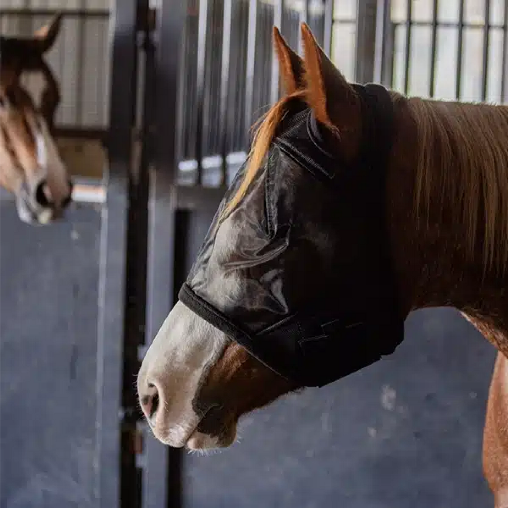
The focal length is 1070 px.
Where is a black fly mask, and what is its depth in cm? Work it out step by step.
Position in the image: (307, 254)
Opposite edges: (282, 375), (355, 87)
Size in pixels = sqrt((355 - 282)^2 + (375 - 87)^2) = 297 px
Real size ≈ 41.0 cm
Distance = focal length * real size / size in pixels = 1070 * 41.0 / 297 = 147.7 cm
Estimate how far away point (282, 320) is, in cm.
148.3
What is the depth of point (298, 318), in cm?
148.1
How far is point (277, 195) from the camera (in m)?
1.459
